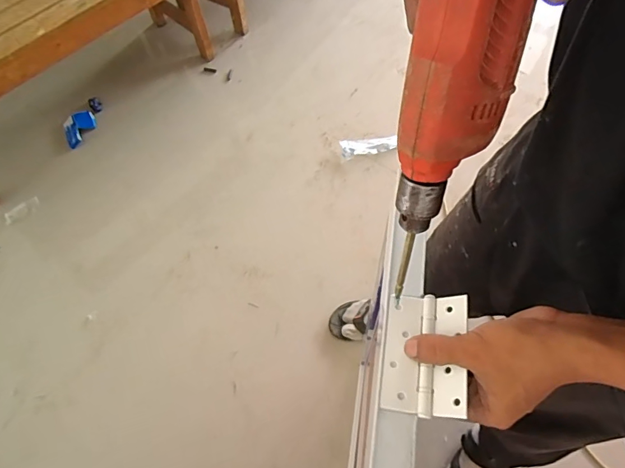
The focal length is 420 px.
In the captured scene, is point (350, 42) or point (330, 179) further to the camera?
point (350, 42)

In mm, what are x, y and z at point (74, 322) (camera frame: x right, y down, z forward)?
(-711, 265, 1243)

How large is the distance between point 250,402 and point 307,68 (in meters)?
1.292

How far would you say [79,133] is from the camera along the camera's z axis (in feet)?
5.106

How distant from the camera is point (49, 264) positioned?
1436 mm

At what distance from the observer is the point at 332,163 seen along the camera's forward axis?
146.4 centimetres

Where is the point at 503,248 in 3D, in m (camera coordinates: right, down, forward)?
(0.241, 0.019, 0.526)

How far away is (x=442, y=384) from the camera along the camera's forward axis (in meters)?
0.347

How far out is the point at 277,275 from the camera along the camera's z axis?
49.00 inches

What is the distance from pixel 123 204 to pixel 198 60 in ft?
2.230

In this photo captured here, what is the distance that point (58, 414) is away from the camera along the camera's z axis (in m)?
1.133

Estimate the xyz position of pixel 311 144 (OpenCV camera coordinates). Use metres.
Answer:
(-0.004, -0.326, 1.511)

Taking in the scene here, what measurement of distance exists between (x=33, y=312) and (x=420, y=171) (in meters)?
1.477

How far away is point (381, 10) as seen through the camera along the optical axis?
1.861 meters

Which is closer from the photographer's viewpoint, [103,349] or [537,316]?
[537,316]

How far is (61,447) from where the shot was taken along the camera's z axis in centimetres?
110.2

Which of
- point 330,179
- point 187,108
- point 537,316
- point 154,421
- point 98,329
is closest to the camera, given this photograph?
point 537,316

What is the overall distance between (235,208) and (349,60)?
2.681 ft

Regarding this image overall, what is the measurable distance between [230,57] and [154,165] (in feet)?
1.834

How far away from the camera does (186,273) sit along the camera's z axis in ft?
4.213

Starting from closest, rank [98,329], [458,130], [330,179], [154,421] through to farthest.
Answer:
[458,130] → [154,421] → [98,329] → [330,179]

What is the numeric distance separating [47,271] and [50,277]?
0.077 ft

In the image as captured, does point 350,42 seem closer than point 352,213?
No
